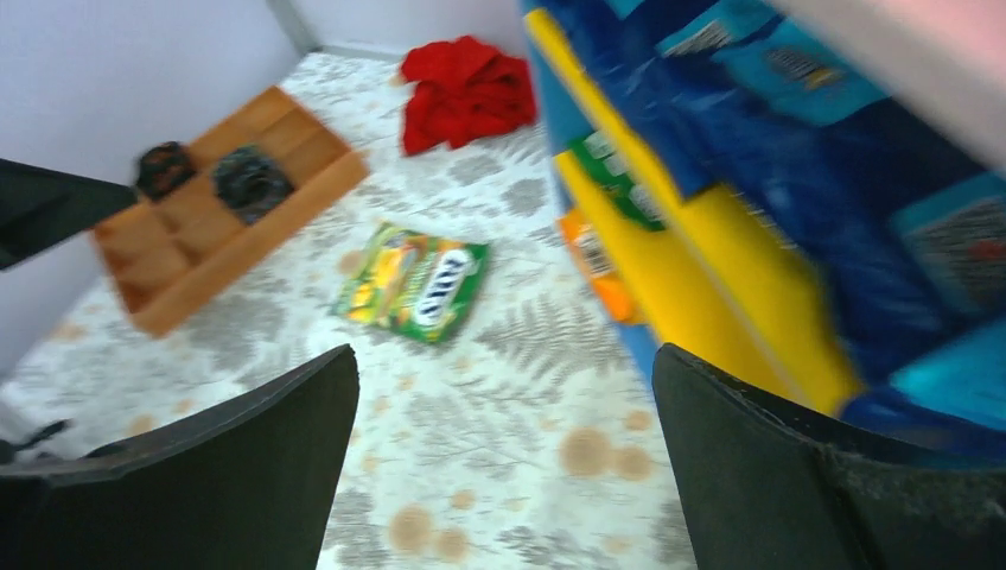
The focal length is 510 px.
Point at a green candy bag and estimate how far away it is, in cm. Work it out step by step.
Position in the image: (409, 290)
Edge pixels: (395, 331), (425, 234)
Apparent size = √((425 - 395)² + (331 - 234)²) = 102 px
Physical size ≈ 12.0 cm
Depth = focal length × physical size / apparent size = 510 × 12.0 / 102 = 60.0 cm
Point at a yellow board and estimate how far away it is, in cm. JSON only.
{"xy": [759, 273], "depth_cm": 20.7}
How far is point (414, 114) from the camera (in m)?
0.698
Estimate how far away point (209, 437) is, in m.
0.080
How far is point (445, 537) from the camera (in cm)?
44.8
